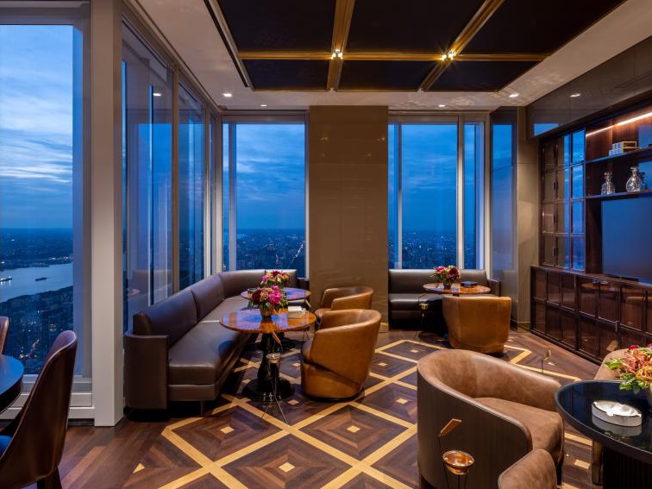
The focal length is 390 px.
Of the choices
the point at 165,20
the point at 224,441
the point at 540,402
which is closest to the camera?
the point at 540,402

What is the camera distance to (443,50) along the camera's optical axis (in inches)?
154

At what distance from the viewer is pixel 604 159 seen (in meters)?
4.64

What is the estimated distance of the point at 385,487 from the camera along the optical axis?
2325 mm

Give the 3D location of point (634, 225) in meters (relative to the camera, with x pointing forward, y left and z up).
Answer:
(4.28, -3.39, 0.21)

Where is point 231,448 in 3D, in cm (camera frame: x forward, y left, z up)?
(273, 67, -144)

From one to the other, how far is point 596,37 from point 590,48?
0.89 ft

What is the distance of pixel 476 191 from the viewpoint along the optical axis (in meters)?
6.85

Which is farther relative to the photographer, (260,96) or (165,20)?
(260,96)

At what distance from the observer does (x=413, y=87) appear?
199 inches

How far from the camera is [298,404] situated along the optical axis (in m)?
3.43

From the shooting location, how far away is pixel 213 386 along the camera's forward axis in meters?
3.15

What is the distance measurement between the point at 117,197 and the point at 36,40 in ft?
5.02

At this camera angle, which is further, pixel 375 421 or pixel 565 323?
pixel 565 323

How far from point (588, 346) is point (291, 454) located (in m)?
3.96

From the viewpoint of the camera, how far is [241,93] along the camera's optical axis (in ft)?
18.1

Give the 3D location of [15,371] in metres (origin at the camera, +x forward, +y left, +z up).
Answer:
(2.01, 1.62, -0.66)

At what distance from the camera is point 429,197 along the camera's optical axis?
687 centimetres

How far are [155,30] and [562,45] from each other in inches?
156

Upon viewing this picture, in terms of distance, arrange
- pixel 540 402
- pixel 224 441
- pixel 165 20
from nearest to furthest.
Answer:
1. pixel 540 402
2. pixel 224 441
3. pixel 165 20

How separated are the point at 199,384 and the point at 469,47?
4.02m

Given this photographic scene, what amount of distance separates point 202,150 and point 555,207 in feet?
17.5
